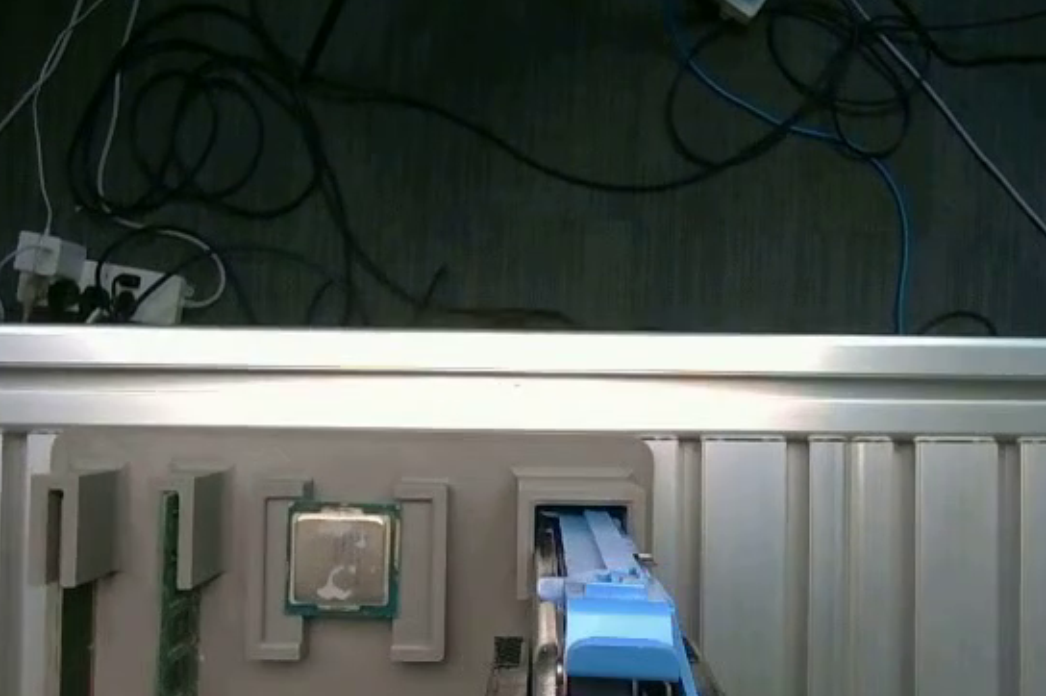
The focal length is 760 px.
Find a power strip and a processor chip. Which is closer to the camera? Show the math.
Power strip: at (160, 298), depth ≈ 106.5 cm
Processor chip: at (341, 558), depth ≈ 24.9 cm
Compare the depths: 24.9 < 106.5
Closer: processor chip
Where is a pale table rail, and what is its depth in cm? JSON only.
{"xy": [556, 354], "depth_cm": 27.5}
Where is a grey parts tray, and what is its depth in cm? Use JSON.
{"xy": [229, 466], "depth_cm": 25.8}
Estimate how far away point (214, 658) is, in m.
0.258
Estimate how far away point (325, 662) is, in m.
0.259
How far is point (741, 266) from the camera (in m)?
1.111
